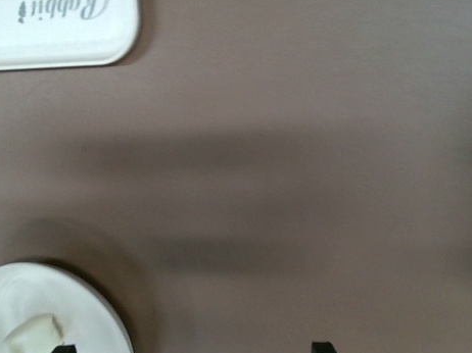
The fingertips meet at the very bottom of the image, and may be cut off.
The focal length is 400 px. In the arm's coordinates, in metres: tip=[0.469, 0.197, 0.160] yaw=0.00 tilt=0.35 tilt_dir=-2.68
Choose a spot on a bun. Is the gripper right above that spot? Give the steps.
Bun: at (33, 336)
Going straight down, the gripper lands at: (269, 226)
Error right in the image ~ -0.256 m
Error up in the image ~ -0.145 m
Image right, in the arm's axes = (cos(yaw), sin(yaw)) = (cos(0.00), sin(0.00)) = (1.000, 0.000)
Image up, in the arm's axes = (-sin(yaw), cos(yaw)) = (0.000, 1.000)
Move = error right * image right + error up * image up = -0.256 * (1.000, 0.000) + (-0.145) * (0.000, 1.000) = (-0.256, -0.145) m
Target = tip + move = (0.469, 0.197) + (-0.256, -0.145) = (0.213, 0.052) m
Distance to move = sqrt((-0.256)**2 + (-0.145)**2) = 0.294 m
Lined up (within 0.02 m)? 0.294 >= 0.02, so no
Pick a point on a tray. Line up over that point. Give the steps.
Tray: at (5, 11)
Going straight down, the gripper lands at: (269, 226)
Error right in the image ~ -0.222 m
Error up in the image ~ 0.174 m
Image right, in the arm's axes = (cos(yaw), sin(yaw)) = (cos(0.00), sin(0.00)) = (1.000, 0.000)
Image up, in the arm's axes = (-sin(yaw), cos(yaw)) = (0.000, 1.000)
Move = error right * image right + error up * image up = -0.222 * (1.000, 0.000) + 0.174 * (0.000, 1.000) = (-0.222, 0.174) m
Target = tip + move = (0.469, 0.197) + (-0.222, 0.174) = (0.247, 0.371) m
Distance to move = sqrt((-0.222)**2 + 0.174**2) = 0.282 m
Lined up to begin with (within 0.02 m)? 0.282 >= 0.02, so no
